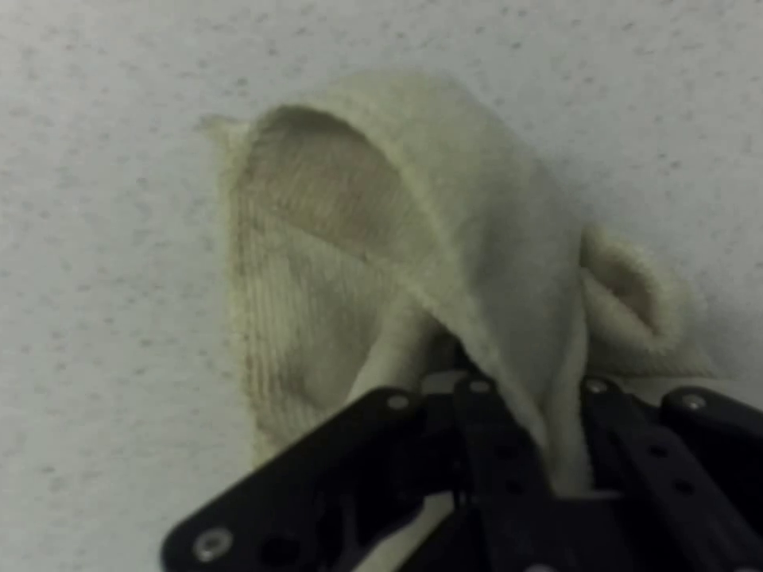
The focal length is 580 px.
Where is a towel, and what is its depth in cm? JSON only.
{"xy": [409, 177], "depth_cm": 12.6}
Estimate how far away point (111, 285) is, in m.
0.162
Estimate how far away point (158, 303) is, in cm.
16.4
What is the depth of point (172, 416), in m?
0.171
